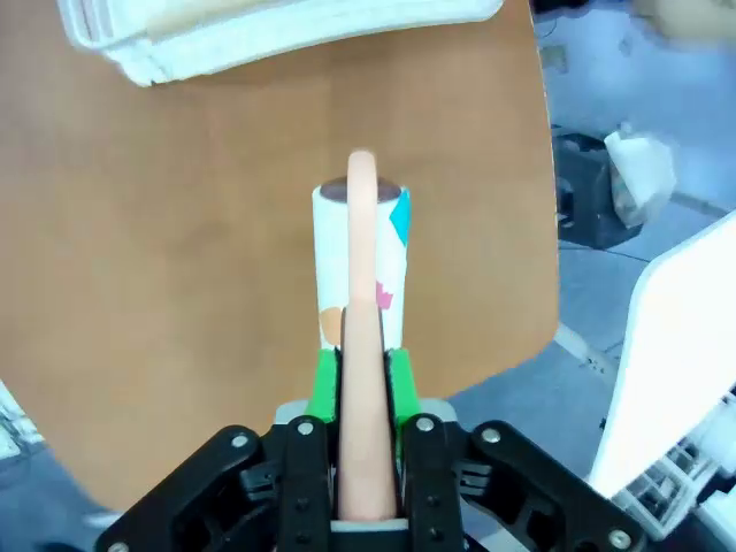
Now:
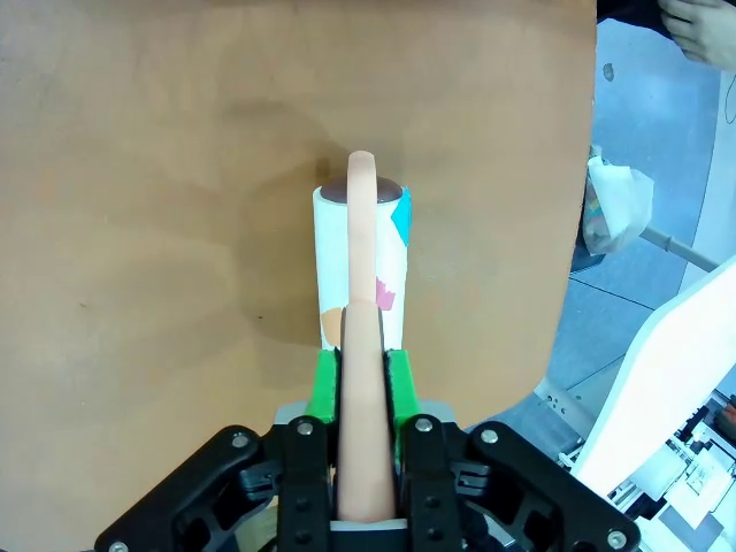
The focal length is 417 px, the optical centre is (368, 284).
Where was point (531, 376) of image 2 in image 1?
[544, 329]
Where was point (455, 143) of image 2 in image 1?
[431, 149]
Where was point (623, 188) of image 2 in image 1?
[643, 158]
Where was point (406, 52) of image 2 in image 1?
[381, 94]
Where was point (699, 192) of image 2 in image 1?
out of view
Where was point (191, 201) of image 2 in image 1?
[255, 214]
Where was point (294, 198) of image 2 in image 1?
hidden
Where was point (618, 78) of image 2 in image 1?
[633, 52]
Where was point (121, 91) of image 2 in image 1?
[199, 151]
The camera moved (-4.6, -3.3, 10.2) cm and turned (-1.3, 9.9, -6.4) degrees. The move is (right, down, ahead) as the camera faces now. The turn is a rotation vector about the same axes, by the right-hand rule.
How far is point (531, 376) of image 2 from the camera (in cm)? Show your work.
Same point in image 1: (544, 329)
Lens distortion: too large to triangulate
Depth by eye ≈ 39.9 cm
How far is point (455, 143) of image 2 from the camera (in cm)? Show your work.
Same point in image 1: (431, 149)
Lens distortion: too large to triangulate
Depth by eye ≈ 24.2 cm
